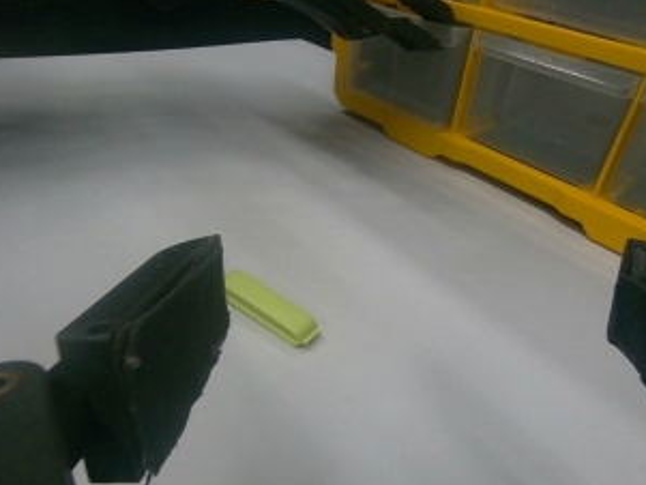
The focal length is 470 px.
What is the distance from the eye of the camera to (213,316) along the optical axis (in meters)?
0.088

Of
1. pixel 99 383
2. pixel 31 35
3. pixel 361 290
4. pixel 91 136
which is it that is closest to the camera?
pixel 99 383

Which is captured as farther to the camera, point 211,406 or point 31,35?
point 31,35

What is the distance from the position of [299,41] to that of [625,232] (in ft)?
1.748

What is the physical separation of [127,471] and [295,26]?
2.279ft

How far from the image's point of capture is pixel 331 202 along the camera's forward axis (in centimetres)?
31.6

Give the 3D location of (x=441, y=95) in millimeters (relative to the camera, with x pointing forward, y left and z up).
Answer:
(366, -95, 119)

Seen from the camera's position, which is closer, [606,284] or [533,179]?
[606,284]

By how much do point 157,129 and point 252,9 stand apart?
32.6 centimetres

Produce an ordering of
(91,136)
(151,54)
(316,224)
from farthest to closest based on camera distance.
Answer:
1. (151,54)
2. (91,136)
3. (316,224)

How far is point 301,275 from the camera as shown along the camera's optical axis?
0.832 feet

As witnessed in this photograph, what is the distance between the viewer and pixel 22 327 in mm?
216

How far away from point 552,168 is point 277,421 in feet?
0.837

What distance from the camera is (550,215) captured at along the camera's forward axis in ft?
1.052

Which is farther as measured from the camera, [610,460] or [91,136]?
[91,136]

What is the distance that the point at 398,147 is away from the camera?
0.398 metres

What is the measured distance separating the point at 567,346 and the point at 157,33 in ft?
1.859

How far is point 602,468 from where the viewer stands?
0.169 meters

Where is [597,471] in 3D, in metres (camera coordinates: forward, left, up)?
(0.168, -0.105, -0.087)

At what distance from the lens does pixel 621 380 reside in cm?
20.4

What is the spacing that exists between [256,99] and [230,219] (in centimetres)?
21.7

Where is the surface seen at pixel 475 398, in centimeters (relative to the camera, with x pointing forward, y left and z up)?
(19.3, -6.5, -6.6)

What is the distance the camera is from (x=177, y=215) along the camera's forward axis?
0.292 metres
